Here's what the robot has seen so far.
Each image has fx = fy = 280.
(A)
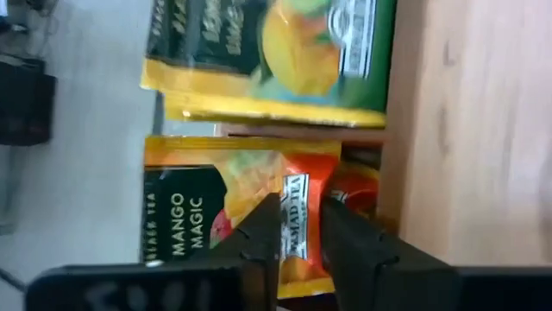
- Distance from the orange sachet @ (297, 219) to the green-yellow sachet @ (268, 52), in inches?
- 2.6 inches.
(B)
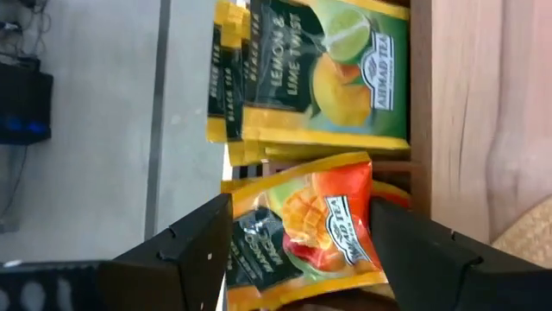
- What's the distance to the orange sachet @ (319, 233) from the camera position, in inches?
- 4.5 inches.
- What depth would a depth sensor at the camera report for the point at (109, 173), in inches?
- 62.7 inches.
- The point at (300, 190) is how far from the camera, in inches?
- 4.6 inches.
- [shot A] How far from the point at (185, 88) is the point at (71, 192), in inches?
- 80.8 inches.
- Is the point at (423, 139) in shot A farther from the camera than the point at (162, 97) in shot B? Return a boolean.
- False
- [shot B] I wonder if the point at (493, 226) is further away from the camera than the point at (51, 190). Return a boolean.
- False
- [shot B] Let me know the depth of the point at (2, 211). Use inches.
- 85.2 inches.
